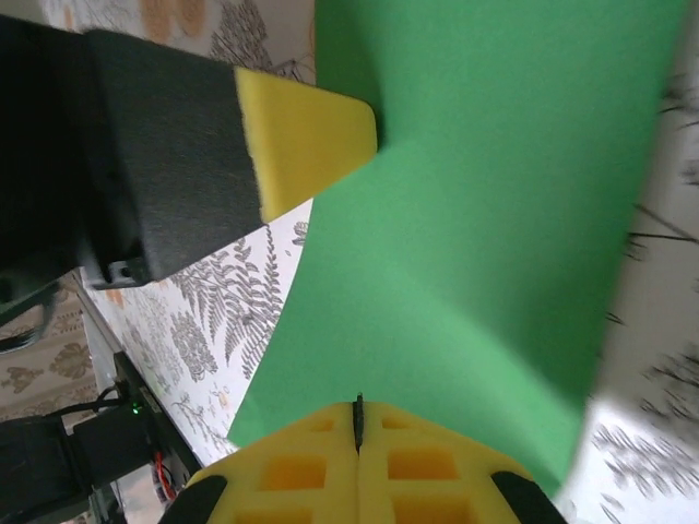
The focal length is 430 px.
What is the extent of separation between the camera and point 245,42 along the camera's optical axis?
159 mm

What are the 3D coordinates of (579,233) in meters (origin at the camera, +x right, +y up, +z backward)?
(0.047, 0.006, -0.088)

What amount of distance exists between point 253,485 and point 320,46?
12.0 cm

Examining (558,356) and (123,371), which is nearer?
(558,356)

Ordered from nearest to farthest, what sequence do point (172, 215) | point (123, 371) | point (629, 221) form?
point (629, 221), point (172, 215), point (123, 371)

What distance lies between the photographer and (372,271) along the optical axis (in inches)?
5.41

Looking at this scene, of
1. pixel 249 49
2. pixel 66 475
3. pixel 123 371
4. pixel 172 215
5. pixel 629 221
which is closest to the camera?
pixel 629 221

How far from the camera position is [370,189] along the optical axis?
129 millimetres

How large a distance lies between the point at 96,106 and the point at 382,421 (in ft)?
0.31

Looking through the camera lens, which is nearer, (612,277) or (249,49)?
(612,277)

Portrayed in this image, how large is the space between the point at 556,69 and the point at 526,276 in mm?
44

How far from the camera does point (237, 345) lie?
232mm

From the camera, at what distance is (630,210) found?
8.0cm

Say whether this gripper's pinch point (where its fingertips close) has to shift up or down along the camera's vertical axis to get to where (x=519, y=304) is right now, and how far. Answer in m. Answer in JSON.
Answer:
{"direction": "up", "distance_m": 0.025}

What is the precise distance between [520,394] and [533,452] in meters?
0.02

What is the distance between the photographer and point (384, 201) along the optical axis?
12.6 cm

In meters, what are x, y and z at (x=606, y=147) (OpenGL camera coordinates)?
(0.048, 0.022, -0.080)

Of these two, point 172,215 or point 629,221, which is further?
point 172,215

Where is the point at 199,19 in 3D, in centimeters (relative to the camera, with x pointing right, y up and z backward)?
(-6.5, 10.3, -18.0)

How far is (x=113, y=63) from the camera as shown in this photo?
8.9 centimetres

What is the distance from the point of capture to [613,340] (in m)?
0.09

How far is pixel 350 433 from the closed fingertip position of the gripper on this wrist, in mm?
19

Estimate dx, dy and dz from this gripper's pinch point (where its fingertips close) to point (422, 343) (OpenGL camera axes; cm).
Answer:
(2.0, 1.1, -3.5)

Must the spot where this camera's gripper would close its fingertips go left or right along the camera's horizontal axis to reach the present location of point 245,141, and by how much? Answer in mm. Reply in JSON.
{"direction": "left", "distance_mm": 25}

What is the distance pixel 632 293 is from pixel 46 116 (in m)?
0.13

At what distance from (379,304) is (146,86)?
8.8cm

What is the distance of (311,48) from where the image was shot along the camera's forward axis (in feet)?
0.44
